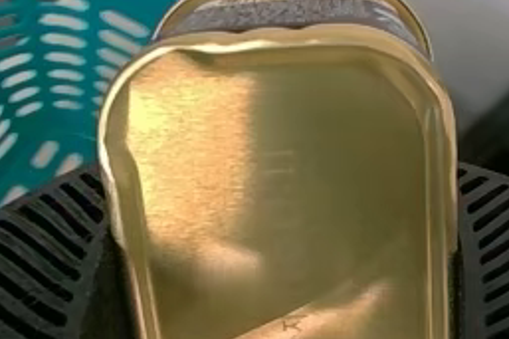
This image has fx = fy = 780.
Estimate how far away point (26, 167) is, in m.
0.514
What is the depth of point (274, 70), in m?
0.101
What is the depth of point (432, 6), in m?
0.553
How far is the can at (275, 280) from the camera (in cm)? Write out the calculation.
Physical span ~ 4.5 cm
Endpoints: (130, 292), (446, 266)
Span in the image = sqrt((446 - 130)**2 + (292 - 266)**2) = 317 px
Distance from the camera = focal length * physical span / span in the image = 780 * 4.5 / 317 = 11.1 cm
